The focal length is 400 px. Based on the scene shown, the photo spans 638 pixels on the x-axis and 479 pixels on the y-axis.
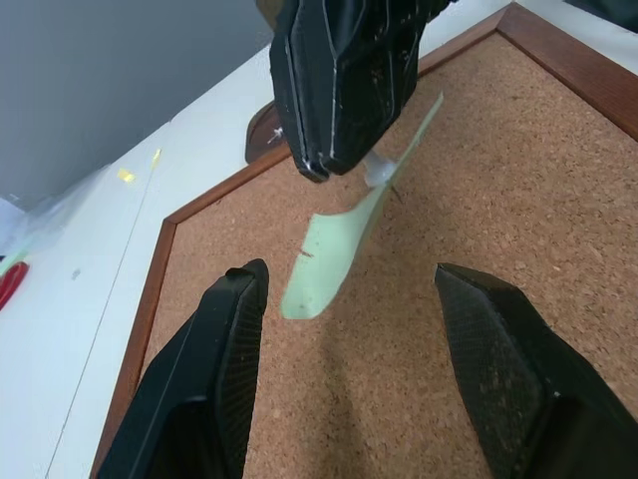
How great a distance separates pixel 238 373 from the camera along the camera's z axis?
73mm

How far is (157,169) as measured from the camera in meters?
0.469

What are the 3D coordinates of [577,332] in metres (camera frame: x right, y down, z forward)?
(0.076, 0.027, 0.115)

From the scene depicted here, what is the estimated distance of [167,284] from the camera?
0.267 metres

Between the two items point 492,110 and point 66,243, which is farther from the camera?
point 66,243

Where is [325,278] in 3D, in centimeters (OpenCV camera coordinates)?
(0.3, 1.7, 18.6)

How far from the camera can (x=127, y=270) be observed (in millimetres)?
345

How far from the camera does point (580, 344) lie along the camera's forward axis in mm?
113

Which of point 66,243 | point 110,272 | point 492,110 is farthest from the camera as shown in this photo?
point 66,243

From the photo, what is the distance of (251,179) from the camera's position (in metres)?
0.289

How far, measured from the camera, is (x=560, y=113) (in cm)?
16.6

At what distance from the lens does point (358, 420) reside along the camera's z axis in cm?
13.6

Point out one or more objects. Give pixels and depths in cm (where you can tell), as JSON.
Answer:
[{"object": "pale green note", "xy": [325, 264], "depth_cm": 19.1}, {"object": "clear pushpin", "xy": [377, 172]}]

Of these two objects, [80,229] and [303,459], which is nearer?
[303,459]

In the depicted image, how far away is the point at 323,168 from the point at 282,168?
0.195 m

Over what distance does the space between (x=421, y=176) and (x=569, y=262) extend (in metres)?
0.081

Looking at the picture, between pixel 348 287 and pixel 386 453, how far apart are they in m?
0.069

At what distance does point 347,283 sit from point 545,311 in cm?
7.9
